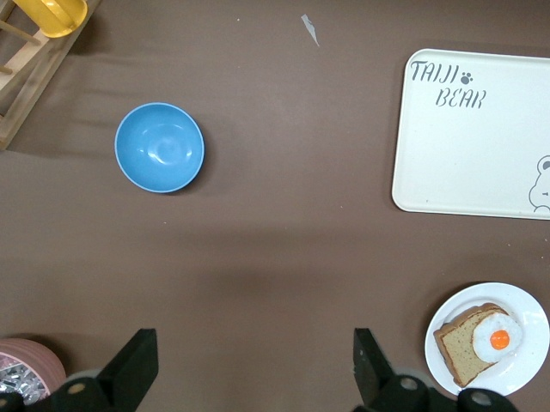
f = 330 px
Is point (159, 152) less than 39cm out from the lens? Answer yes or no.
No

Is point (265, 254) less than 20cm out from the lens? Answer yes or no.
No

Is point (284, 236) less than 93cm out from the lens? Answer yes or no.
Yes

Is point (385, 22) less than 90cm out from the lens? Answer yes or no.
Yes

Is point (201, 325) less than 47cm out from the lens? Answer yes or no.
No

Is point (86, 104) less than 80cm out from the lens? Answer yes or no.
Yes

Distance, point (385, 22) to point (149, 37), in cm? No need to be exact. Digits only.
38

